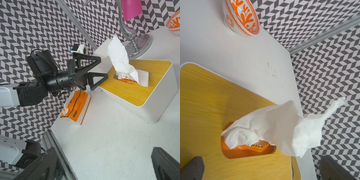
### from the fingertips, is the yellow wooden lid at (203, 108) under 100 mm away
yes

